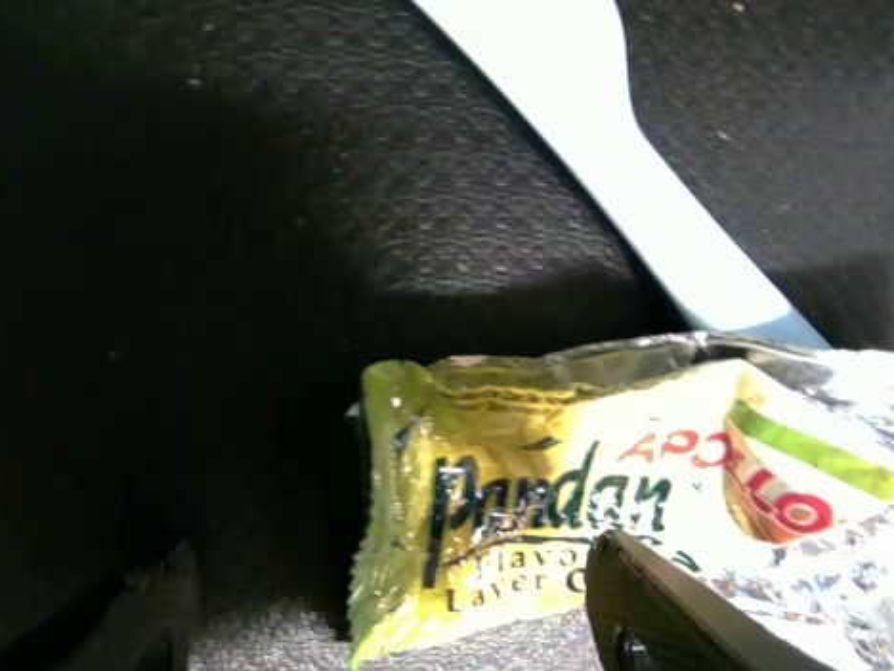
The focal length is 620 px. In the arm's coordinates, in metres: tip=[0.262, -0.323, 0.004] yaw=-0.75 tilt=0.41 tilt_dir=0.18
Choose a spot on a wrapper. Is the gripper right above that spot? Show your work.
Wrapper: pixel (774, 457)
Going straight down, the gripper lands at: (387, 564)
Offset right in the picture ≈ 0.054 m
Offset up in the picture ≈ 0.018 m
Picture right, in the arm's axes = (cos(yaw), sin(yaw)) = (cos(-0.75), sin(-0.75)) = (0.732, -0.682)
Picture up, in the arm's axes = (-sin(yaw), cos(yaw)) = (0.682, 0.732)
Move = offset right · picture right + offset up · picture up = 0.054 · (0.732, -0.682) + 0.018 · (0.682, 0.732) = (0.052, -0.024) m
Target = tip + move = (0.262, -0.323) + (0.052, -0.024) = (0.314, -0.347) m
Length of the move = √(0.052² + (-0.024)²) = 0.057 m
Lined up (within 0.02 m)? 0.057 ≥ 0.02, so no
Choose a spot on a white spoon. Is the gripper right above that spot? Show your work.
White spoon: pixel (545, 46)
Going straight down, the gripper lands at: (387, 564)
Offset right in the picture ≈ 0.025 m
Offset up in the picture ≈ 0.079 m
Picture right, in the arm's axes = (cos(yaw), sin(yaw)) = (cos(-0.75), sin(-0.75)) = (0.732, -0.682)
Picture up, in the arm's axes = (-sin(yaw), cos(yaw)) = (0.682, 0.732)
Move = offset right · picture right + offset up · picture up = 0.025 · (0.732, -0.682) + 0.079 · (0.682, 0.732) = (0.072, 0.041) m
Target = tip + move = (0.262, -0.323) + (0.072, 0.041) = (0.334, -0.282) m
Length of the move = √(0.072² + 0.041²) = 0.083 m
Lined up (within 0.02 m)? 0.083 ≥ 0.02, so no
